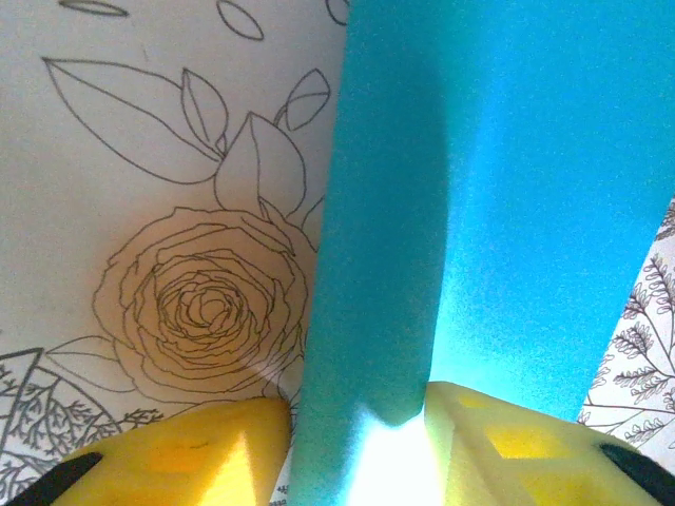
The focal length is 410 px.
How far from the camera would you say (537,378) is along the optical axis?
0.352ft

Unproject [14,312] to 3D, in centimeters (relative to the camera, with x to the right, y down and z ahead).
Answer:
(-5.3, 0.9, 6.5)

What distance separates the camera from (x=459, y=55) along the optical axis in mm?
68

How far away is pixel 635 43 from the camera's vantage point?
7.9cm

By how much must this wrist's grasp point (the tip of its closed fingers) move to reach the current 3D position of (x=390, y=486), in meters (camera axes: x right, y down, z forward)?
(0.010, 0.023, 0.006)

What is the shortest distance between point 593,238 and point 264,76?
81mm

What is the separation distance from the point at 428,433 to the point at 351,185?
0.187ft

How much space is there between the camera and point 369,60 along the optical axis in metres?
0.064

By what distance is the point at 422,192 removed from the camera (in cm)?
7.4

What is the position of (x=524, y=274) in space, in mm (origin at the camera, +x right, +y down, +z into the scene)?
(41, 5, 92)

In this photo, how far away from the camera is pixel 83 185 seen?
0.202ft

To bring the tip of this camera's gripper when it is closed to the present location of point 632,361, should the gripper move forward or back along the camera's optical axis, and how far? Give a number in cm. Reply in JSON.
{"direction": "forward", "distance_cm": 2.9}

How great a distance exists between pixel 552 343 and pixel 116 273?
10.0cm

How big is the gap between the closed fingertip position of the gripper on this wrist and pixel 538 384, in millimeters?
53

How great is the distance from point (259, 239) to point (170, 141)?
0.022m

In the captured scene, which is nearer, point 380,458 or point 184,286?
point 184,286

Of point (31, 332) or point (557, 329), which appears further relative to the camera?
point (557, 329)

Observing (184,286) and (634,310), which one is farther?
(634,310)

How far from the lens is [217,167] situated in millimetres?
66

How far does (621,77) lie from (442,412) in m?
0.075

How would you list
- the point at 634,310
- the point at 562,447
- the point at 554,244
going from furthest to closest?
the point at 634,310 → the point at 554,244 → the point at 562,447

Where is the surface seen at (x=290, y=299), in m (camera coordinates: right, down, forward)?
(-0.010, 0.009, 0.080)

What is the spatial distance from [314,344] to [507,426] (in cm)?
3.8

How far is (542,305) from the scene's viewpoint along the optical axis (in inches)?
3.84

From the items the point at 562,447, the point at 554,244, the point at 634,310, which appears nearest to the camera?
the point at 562,447

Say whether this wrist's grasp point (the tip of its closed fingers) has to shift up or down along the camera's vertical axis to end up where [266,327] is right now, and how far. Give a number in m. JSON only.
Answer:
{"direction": "up", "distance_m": 0.020}

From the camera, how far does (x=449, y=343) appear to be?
91 mm
